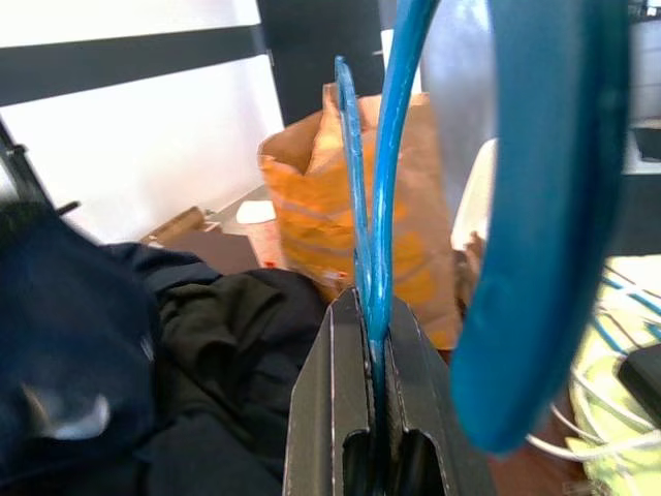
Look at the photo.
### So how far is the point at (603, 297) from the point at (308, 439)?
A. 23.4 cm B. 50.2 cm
B

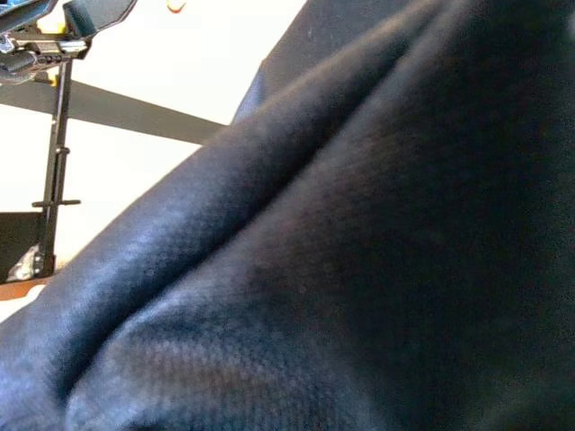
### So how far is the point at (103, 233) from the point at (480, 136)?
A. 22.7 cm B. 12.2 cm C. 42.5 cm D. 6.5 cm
D

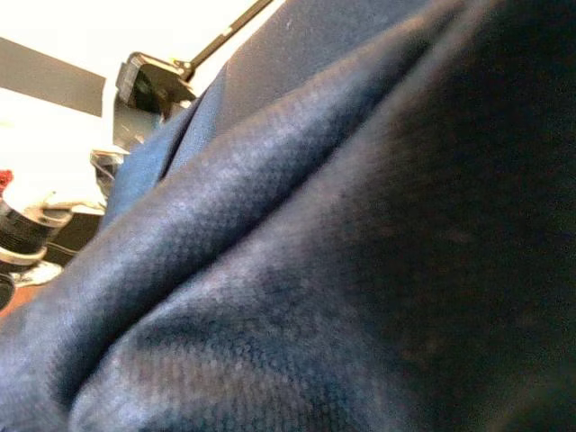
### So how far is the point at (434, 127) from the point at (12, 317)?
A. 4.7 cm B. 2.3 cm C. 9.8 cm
C

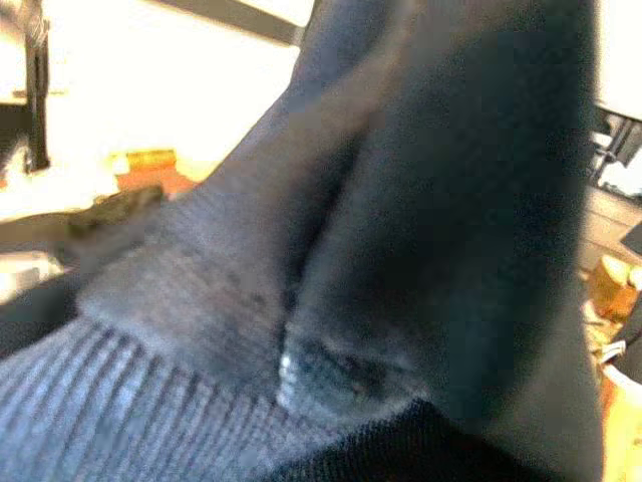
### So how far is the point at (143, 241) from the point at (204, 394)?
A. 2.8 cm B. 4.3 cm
A

